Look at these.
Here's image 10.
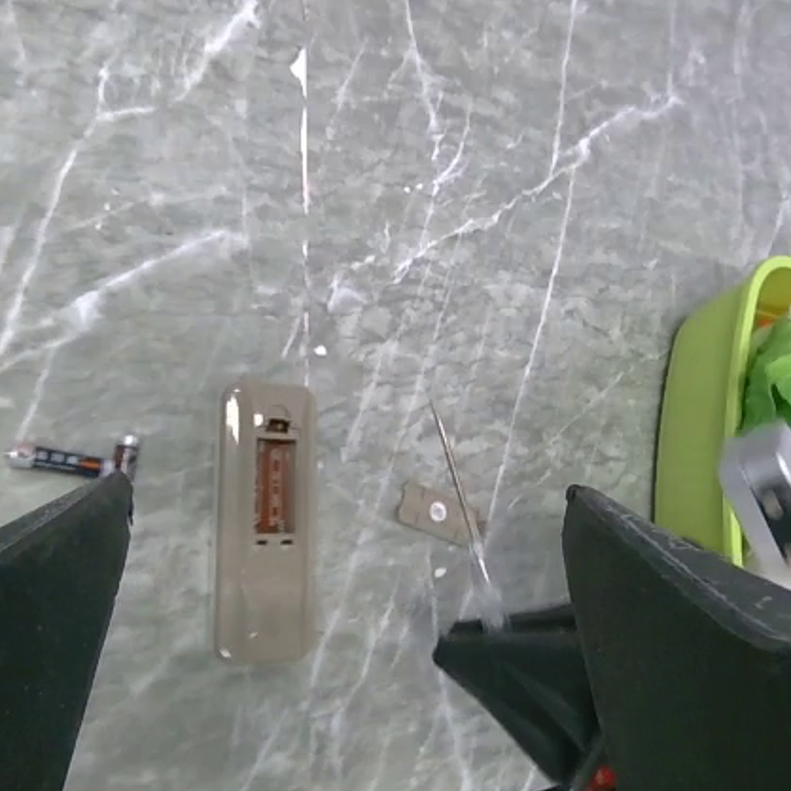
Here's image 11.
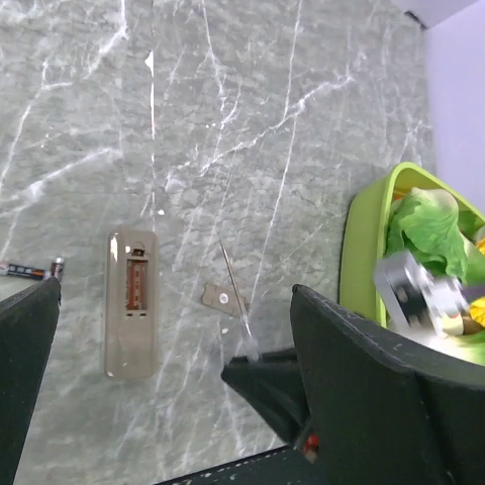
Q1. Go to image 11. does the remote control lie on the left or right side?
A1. Left.

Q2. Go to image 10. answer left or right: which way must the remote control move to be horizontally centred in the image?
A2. Right.

